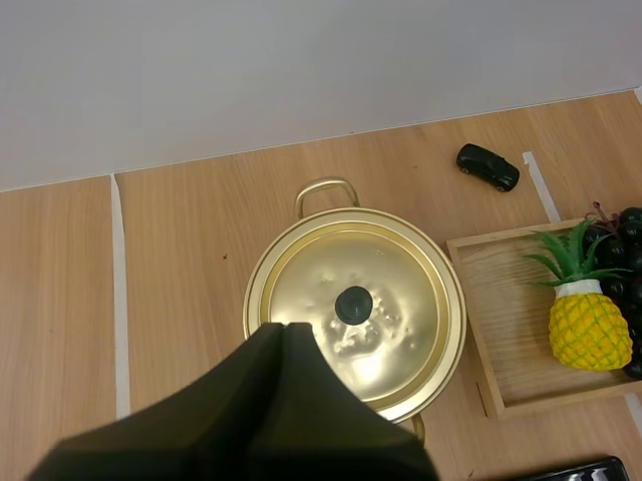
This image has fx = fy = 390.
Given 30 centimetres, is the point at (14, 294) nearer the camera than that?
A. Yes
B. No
B

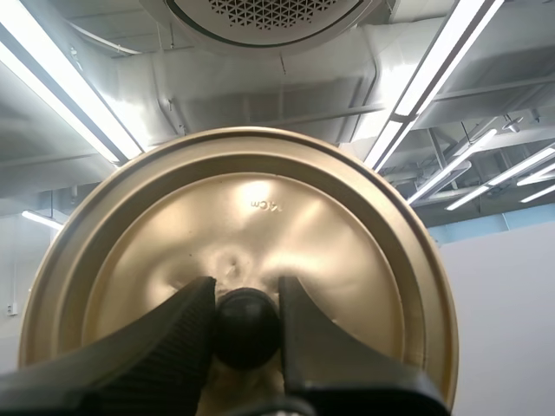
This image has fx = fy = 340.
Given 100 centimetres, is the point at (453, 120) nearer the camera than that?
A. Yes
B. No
B

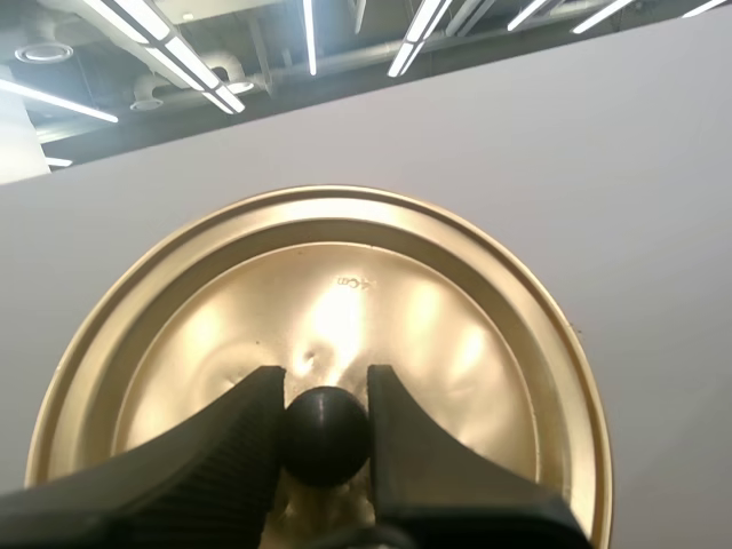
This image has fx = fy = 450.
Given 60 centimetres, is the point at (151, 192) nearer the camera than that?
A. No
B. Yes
B

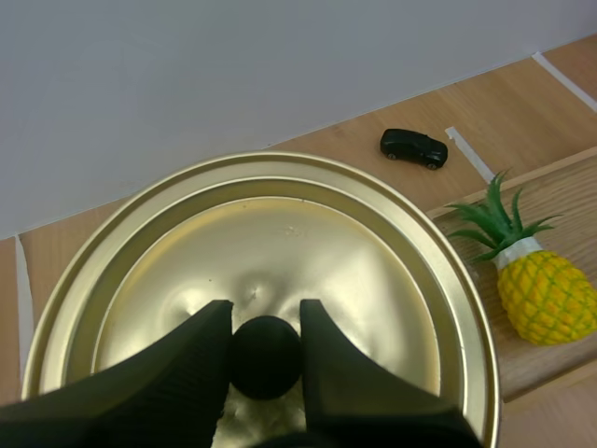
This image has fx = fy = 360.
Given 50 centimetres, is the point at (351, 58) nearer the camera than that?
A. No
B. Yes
B

